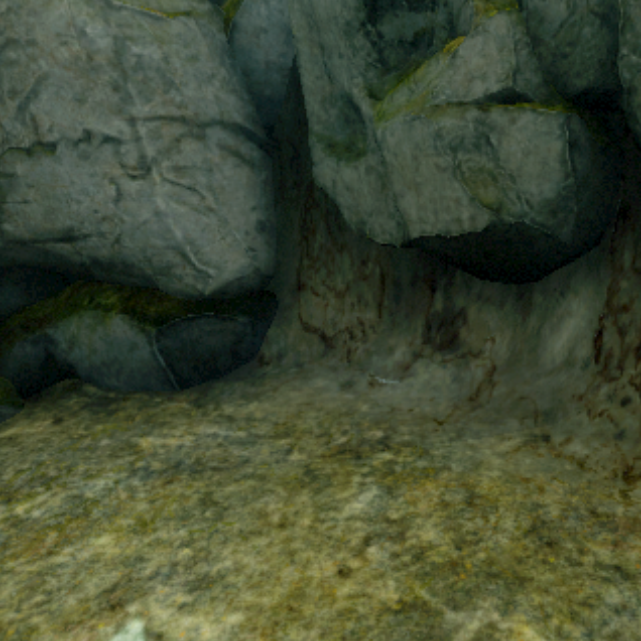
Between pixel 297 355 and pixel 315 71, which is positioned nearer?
pixel 315 71

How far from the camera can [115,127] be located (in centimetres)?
1004

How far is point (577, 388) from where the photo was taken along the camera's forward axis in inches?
318

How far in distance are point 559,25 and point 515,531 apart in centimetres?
577

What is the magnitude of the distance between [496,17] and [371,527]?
233 inches

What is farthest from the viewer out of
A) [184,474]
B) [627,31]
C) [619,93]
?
[184,474]

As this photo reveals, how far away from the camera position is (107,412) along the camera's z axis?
413 inches

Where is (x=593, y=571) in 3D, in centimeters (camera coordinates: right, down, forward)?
(256, 236, 549)

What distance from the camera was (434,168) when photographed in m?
8.12

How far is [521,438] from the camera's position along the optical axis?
7.87 metres

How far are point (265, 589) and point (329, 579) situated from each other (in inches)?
24.0

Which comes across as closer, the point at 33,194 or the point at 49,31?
the point at 49,31

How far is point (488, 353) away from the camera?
369 inches

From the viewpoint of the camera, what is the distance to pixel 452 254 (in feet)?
29.1

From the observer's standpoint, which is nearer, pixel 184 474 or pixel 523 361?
pixel 184 474

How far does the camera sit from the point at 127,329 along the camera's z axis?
1085 centimetres

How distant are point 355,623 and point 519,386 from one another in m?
4.47

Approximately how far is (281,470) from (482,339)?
3.62 m

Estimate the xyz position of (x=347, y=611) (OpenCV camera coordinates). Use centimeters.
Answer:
(26, 263, 561)

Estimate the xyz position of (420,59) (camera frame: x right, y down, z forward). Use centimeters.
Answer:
(136, -332, 863)

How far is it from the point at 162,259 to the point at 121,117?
6.66 ft

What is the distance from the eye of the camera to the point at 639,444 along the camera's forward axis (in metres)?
6.99

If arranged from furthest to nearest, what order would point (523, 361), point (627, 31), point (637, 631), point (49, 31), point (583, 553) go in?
1. point (49, 31)
2. point (523, 361)
3. point (627, 31)
4. point (583, 553)
5. point (637, 631)
